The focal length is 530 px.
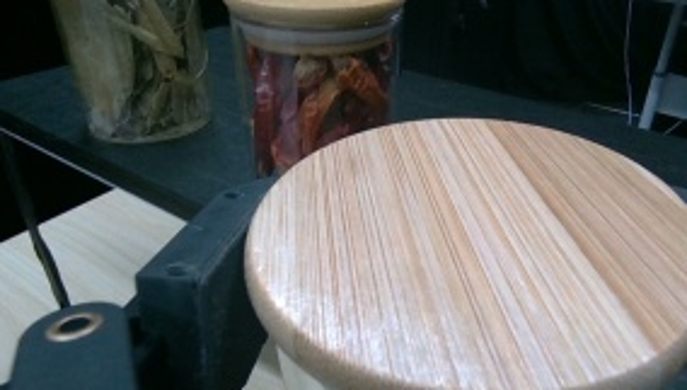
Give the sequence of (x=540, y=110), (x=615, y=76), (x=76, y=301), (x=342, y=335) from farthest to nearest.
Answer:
(x=615, y=76) > (x=76, y=301) > (x=540, y=110) > (x=342, y=335)

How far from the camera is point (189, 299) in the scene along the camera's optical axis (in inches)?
2.59

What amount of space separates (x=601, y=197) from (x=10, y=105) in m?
0.338

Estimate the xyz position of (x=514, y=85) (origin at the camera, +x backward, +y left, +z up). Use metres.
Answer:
(-2.269, -0.767, 0.489)

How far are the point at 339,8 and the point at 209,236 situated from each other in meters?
0.118

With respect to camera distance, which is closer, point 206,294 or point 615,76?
point 206,294

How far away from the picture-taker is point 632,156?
0.258m

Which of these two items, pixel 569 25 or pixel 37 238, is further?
pixel 569 25

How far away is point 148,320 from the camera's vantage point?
0.068m

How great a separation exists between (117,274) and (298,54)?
0.414 meters

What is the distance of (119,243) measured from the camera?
1.869ft

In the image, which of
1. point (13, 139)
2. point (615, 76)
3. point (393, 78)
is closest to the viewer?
point (393, 78)

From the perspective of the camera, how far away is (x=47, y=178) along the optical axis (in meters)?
1.243

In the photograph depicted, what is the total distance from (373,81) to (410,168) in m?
0.124

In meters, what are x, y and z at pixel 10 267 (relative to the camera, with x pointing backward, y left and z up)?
(-0.541, 0.311, -0.068)

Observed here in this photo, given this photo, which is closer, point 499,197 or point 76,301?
point 499,197

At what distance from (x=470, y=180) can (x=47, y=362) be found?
0.176 feet

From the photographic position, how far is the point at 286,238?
0.067 m

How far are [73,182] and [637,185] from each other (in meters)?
1.383

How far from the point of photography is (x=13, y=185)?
356mm

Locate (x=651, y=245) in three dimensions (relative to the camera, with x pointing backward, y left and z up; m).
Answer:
(-0.058, -0.037, -0.006)

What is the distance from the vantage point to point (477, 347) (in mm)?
49

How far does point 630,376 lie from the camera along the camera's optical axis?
0.149 ft
